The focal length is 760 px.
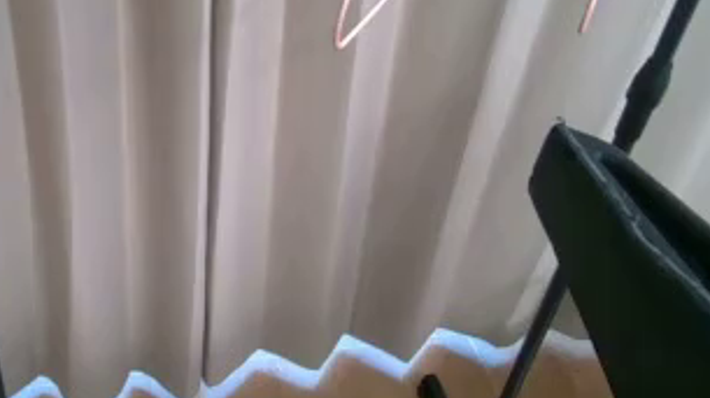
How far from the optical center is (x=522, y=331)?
166.4cm

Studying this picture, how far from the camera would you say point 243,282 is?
4.280 feet

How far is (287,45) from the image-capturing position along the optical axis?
105.2 centimetres

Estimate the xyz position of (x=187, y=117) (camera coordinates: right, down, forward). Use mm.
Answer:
(-228, -111, 1008)

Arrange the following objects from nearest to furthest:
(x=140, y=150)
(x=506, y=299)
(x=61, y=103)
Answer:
(x=61, y=103), (x=140, y=150), (x=506, y=299)

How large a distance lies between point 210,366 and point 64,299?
0.329 meters

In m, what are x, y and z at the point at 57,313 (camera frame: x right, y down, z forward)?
(-0.491, 0.188, 1.195)

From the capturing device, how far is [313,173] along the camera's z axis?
119.2cm

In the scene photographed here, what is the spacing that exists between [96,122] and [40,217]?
19.1 centimetres

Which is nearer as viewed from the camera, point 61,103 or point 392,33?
point 61,103

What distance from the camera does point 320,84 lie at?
1090 millimetres

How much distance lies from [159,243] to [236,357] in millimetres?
358

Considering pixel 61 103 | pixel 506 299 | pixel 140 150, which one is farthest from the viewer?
pixel 506 299

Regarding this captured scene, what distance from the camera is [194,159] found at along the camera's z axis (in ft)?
3.439

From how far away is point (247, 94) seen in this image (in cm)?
103.8

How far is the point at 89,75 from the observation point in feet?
3.115

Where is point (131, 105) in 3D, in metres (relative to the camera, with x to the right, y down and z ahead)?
(-0.314, -0.132, 1.033)

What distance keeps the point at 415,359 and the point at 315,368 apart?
215 millimetres

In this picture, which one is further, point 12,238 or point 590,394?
point 590,394

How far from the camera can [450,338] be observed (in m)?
1.650

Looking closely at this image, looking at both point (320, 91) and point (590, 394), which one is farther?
point (590, 394)

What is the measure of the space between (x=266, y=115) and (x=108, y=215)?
0.287 metres

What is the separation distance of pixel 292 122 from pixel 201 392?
0.612m
